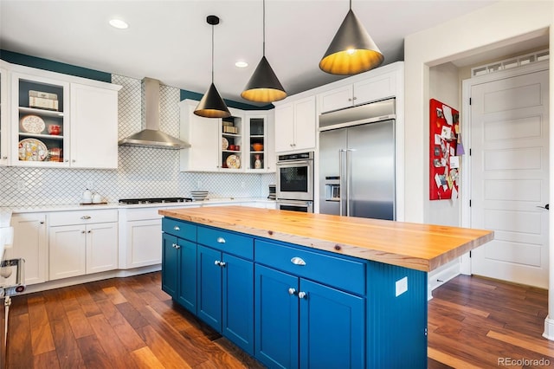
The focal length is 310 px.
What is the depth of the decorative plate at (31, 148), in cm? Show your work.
Edge pixels: (18, 150), (48, 150)
True span ≈ 34.2 cm
Span in pixels = 48 - 18 = 30 px
Distance = focal length × true span / span in pixels = 310 × 34.2 / 30 = 353.4 cm
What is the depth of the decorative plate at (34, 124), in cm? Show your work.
Edge pixels: (20, 124), (45, 124)
True span ≈ 28.7 cm
Span in pixels = 45 - 20 = 25 px
Distance = focal length × true span / span in pixels = 310 × 28.7 / 25 = 355.9 cm
